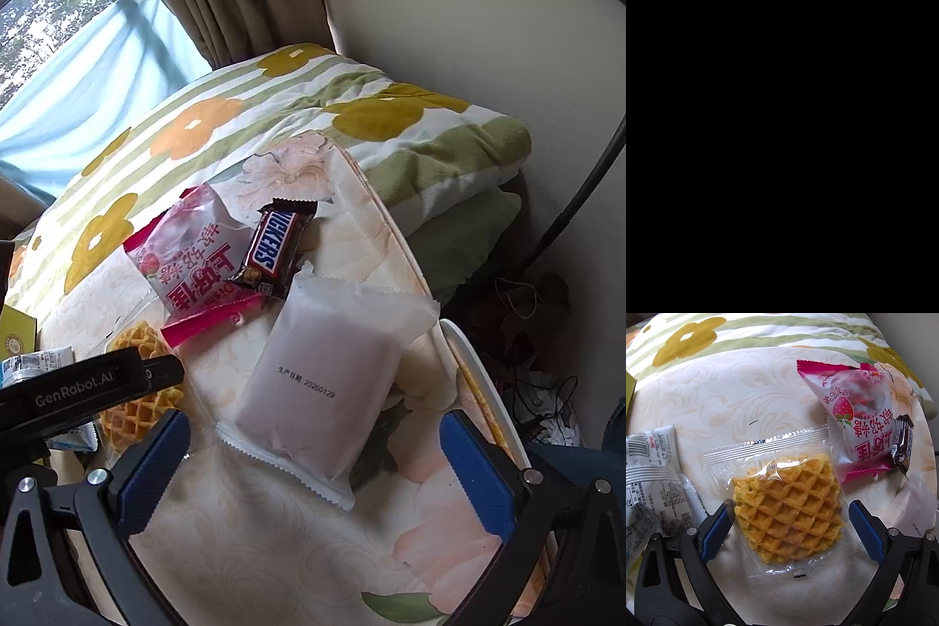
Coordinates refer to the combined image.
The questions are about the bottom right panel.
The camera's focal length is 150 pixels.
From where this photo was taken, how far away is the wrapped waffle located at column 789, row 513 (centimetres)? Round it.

10 centimetres

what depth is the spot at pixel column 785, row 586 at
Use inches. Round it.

5 inches

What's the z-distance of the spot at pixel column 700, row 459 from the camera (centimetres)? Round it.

12 centimetres

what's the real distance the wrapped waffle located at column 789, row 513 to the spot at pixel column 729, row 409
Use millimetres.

100 millimetres

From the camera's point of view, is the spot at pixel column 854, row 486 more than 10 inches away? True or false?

False

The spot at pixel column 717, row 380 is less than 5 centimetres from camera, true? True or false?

False

